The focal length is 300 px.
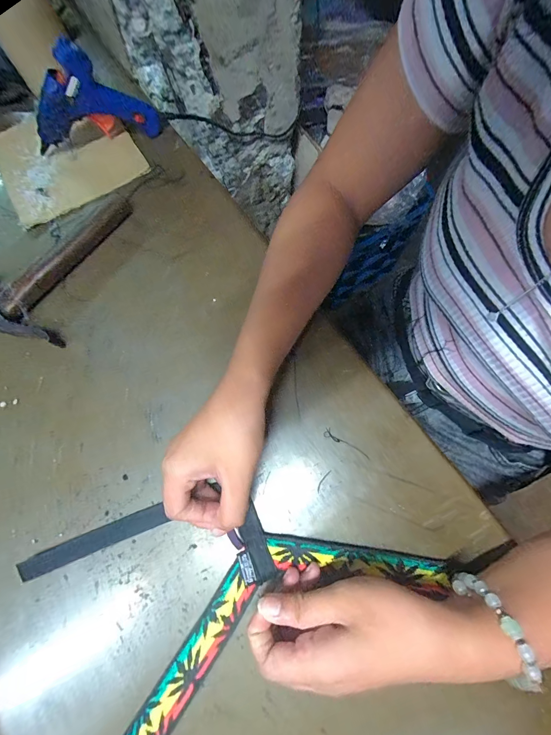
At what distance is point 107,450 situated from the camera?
27.4cm

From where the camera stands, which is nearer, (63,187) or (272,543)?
(272,543)

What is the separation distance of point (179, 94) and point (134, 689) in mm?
619

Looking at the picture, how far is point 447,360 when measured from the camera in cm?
30.3

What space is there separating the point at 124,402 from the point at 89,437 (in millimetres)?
43

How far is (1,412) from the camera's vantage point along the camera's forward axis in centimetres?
28.8

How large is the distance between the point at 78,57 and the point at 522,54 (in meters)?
0.400

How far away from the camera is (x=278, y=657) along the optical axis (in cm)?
18.7

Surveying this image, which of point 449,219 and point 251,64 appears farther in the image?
point 251,64

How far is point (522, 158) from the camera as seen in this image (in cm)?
16.2

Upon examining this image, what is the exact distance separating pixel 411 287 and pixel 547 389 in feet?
0.629

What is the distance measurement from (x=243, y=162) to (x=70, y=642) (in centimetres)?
60.9

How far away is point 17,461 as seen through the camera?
273 millimetres

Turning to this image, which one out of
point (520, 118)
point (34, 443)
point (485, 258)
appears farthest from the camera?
point (34, 443)

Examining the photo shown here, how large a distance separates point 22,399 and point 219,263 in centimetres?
23.7

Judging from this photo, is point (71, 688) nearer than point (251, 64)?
Yes

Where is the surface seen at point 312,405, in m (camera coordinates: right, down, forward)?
(0.034, 0.035, 0.274)

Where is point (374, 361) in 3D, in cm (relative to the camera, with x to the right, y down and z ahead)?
(13.2, -0.8, 40.2)

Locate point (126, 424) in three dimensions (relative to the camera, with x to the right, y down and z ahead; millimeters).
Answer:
(-139, 54, 280)

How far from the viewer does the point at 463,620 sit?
0.591ft

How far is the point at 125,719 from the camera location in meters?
0.218

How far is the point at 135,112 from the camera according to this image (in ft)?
1.157

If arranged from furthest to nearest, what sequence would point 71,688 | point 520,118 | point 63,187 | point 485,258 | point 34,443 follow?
point 63,187 → point 34,443 → point 71,688 → point 485,258 → point 520,118
